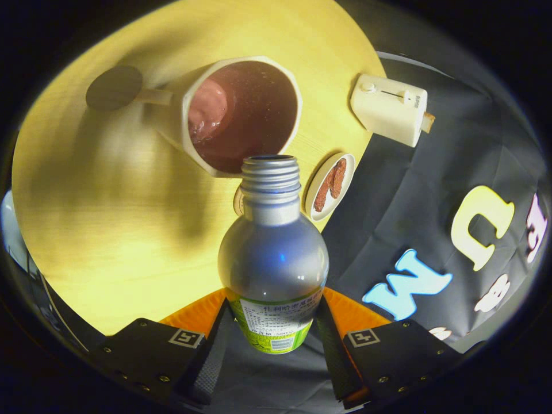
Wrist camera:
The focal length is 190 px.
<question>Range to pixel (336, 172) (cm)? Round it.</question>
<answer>44</answer>
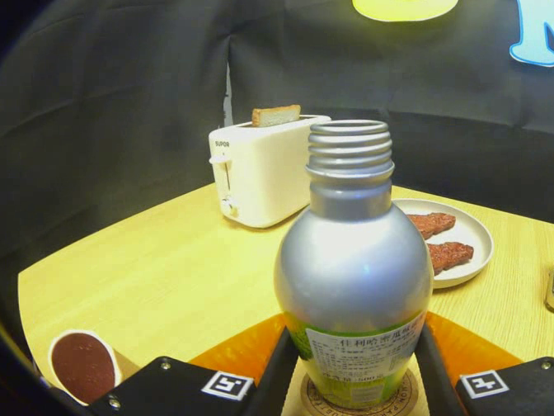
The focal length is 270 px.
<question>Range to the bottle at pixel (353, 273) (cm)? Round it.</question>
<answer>8</answer>
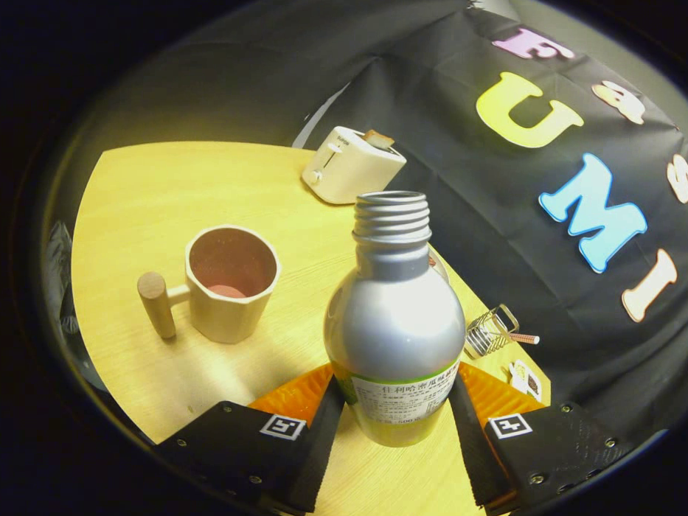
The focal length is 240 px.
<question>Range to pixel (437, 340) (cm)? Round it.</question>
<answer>8</answer>
